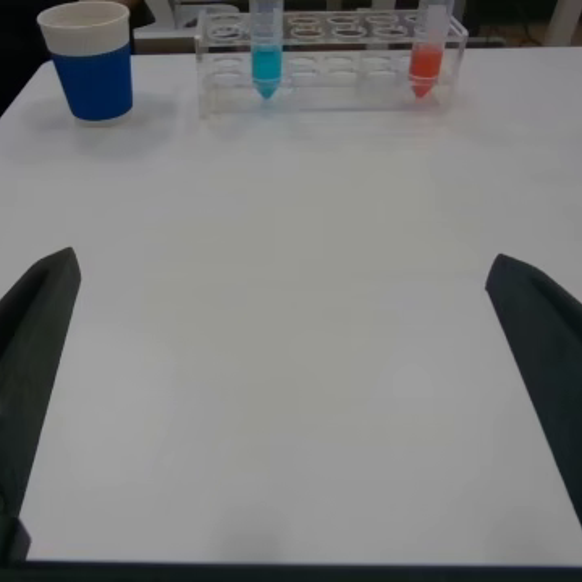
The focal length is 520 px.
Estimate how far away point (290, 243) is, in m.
0.357
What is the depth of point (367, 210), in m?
0.382
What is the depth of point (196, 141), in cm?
46.1
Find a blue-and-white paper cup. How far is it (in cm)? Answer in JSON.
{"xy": [83, 26], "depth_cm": 41.7}
